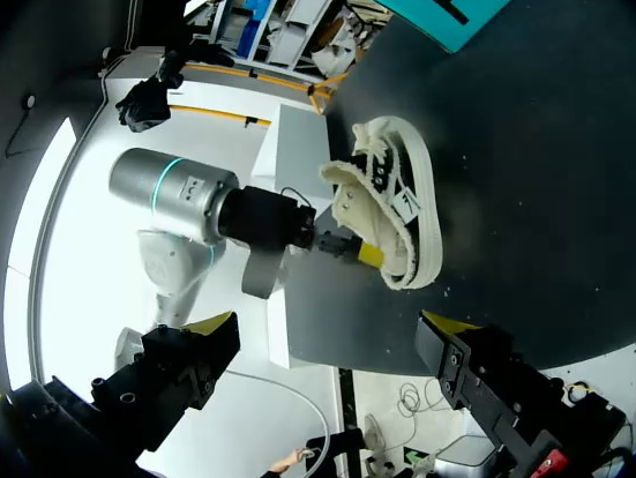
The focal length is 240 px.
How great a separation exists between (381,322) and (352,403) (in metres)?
1.667

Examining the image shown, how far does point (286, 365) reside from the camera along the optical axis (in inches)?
47.47

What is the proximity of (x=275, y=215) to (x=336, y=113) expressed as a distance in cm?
46.3

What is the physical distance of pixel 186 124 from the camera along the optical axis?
167.0cm

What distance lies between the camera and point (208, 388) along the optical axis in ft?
0.252

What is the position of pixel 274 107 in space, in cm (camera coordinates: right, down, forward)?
(-43.0, -123.6, 205.2)

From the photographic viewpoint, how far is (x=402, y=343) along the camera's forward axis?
12.25 inches

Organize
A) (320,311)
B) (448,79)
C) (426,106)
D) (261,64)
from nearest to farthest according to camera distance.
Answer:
(448,79)
(426,106)
(320,311)
(261,64)

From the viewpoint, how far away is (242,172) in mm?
1766

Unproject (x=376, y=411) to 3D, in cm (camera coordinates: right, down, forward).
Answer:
(38.5, 119.2, 133.3)

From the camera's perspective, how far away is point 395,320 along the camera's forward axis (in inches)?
13.05

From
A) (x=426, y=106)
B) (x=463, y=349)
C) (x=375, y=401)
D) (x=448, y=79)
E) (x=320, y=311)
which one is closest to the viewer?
(x=463, y=349)

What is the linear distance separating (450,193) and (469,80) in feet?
0.528

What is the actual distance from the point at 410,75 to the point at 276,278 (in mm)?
387

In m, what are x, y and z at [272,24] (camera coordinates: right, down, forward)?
(-0.434, -1.889, 1.512)

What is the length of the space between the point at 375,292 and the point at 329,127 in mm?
458

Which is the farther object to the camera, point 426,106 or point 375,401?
point 375,401

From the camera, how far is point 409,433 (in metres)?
1.035

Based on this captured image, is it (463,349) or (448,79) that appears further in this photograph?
(448,79)

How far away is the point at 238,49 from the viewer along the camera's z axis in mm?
1746

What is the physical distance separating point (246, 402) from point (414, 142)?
68.25 inches

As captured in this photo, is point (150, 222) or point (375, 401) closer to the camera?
point (150, 222)

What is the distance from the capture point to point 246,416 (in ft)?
4.248
